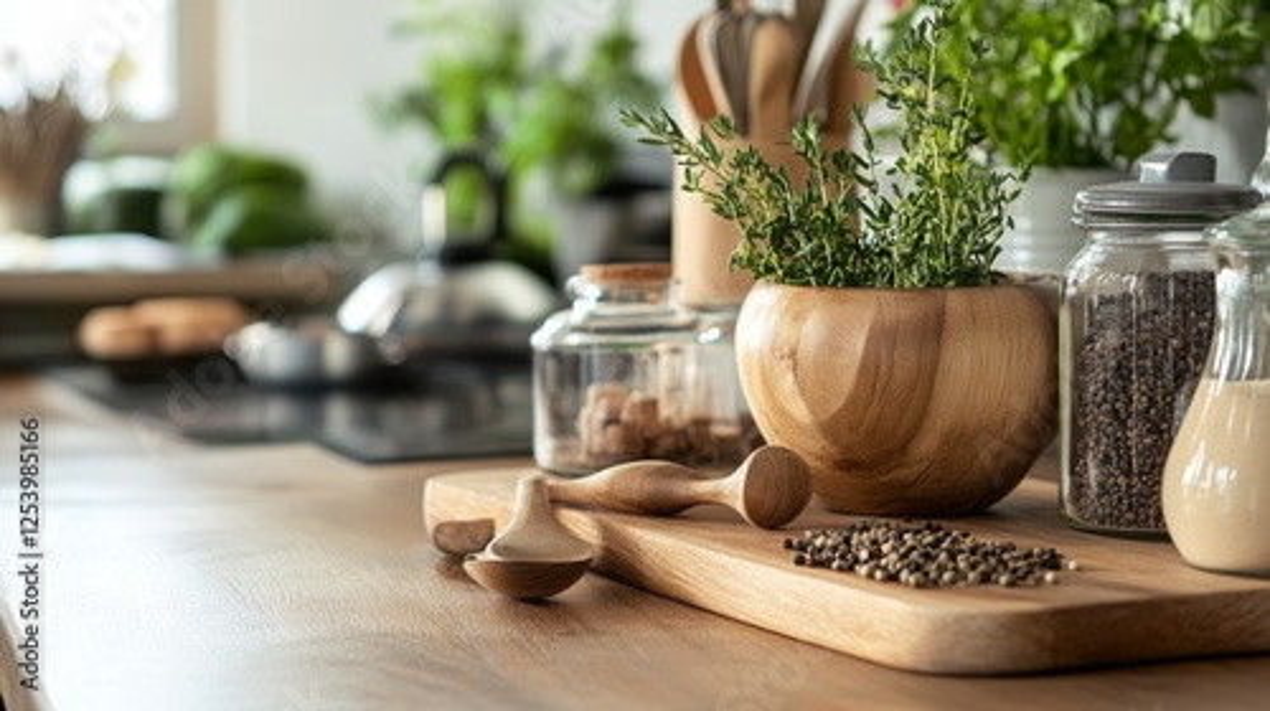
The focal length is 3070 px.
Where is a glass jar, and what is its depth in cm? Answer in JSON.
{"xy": [1136, 336], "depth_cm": 132.7}
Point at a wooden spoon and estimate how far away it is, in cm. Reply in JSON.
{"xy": [687, 488], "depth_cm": 138.1}
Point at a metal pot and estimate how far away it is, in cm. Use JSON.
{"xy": [450, 288], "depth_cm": 260.0}
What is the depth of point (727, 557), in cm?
130.0
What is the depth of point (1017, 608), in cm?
119.1
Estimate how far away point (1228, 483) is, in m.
1.232
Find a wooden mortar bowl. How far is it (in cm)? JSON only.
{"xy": [902, 389], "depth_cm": 134.1}
